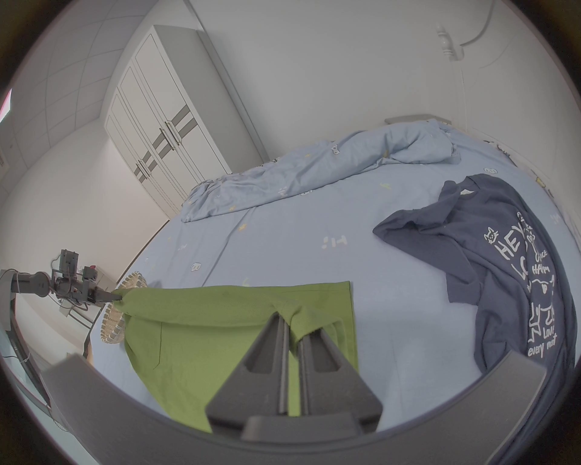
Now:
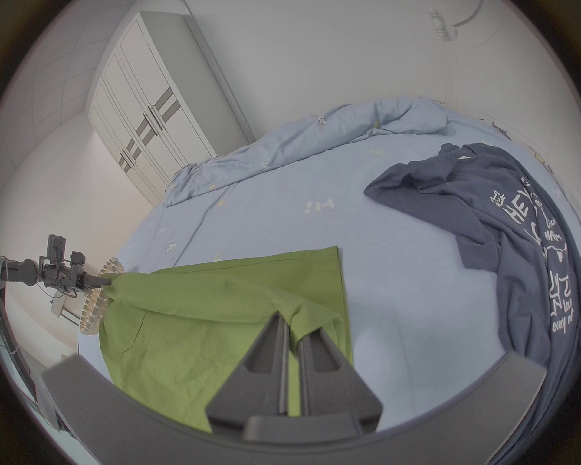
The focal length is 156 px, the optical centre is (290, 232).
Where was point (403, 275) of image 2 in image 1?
[399, 307]
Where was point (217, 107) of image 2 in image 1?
[231, 125]
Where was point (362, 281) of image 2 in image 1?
[367, 311]
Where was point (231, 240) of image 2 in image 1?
[257, 267]
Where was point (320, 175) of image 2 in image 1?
[335, 208]
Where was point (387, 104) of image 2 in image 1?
[396, 134]
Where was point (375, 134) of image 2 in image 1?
[384, 163]
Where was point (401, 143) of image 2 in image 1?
[408, 175]
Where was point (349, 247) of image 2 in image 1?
[358, 281]
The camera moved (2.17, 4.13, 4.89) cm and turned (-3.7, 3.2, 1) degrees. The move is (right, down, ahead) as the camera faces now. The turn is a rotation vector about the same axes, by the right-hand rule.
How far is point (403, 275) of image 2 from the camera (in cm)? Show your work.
In image 1: (399, 307)
Lens distortion: too large to triangulate
Depth ≈ 13.6 cm
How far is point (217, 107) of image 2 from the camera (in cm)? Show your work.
In image 1: (231, 125)
Lens distortion: too large to triangulate
Depth ≈ 101.3 cm
